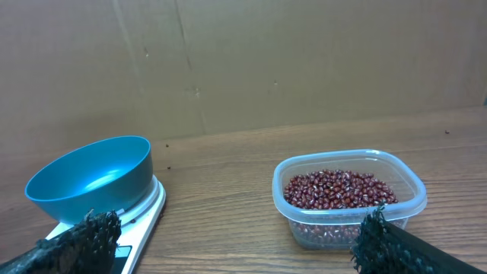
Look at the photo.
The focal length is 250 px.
Holding the scale at x=139, y=219 in place, would the gripper need a rightward shift to come in line with it? Reply YES or NO.
NO
On which side of the blue bowl at x=99, y=177 do the gripper's jaws appear in the photo, left or right?
Right
Which direction in the image, down or up, should the scale at x=139, y=219 be moved toward the blue bowl at x=99, y=177?
Up
Does pushing the gripper 11 cm ahead make its fingertips overshoot the scale at x=139, y=219? Reply YES or NO.
NO
